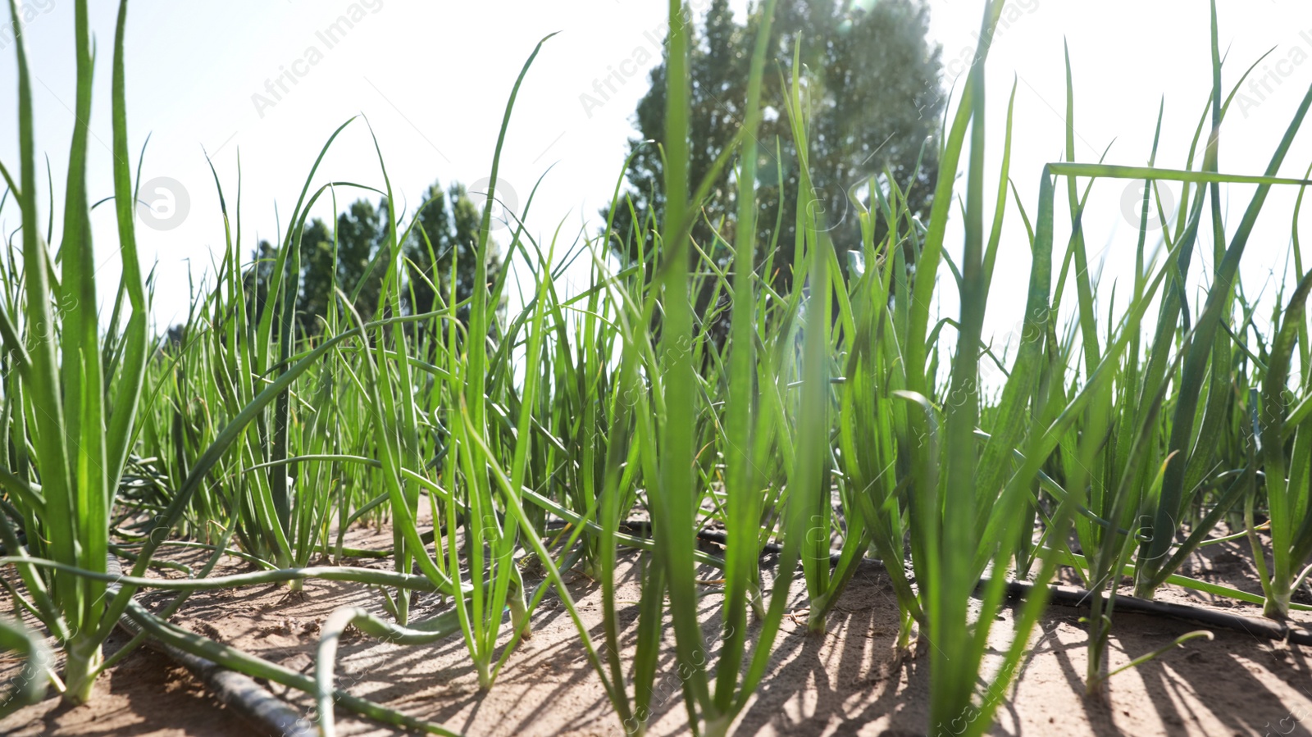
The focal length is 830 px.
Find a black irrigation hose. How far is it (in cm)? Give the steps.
Pixel: (231, 686)
Edges: (111, 586), (312, 736)
Apparent size = √((312 - 111)² + (736 - 586)²) = 251 px
Real size ≈ 14.0 cm
Depth = focal length · real size / apparent size = 830 · 14.0 / 251 = 46.3 cm
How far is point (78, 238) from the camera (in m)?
0.468
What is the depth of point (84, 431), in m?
0.469
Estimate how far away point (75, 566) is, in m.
0.469
